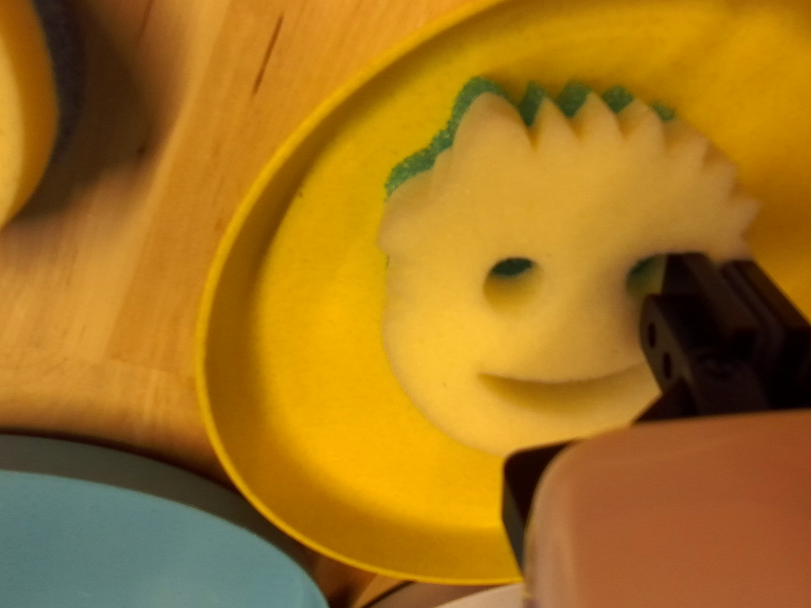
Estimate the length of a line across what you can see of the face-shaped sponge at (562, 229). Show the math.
Actual size: about 9.8 cm
Endpoints: (435, 426), (645, 103)
Apparent size = sqrt((645 - 435)^2 + (426 - 103)^2) = 385 px
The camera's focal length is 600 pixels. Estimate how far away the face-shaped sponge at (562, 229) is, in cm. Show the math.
Depth = focal length * actual size / apparent size = 600 * 9.8 / 385 = 15.3 cm
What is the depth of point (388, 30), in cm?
14.6
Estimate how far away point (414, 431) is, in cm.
22.7
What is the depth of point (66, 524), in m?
0.22
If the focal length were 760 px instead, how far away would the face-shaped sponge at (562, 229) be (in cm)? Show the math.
Depth = focal length * actual size / apparent size = 760 * 9.8 / 385 = 19.3 cm
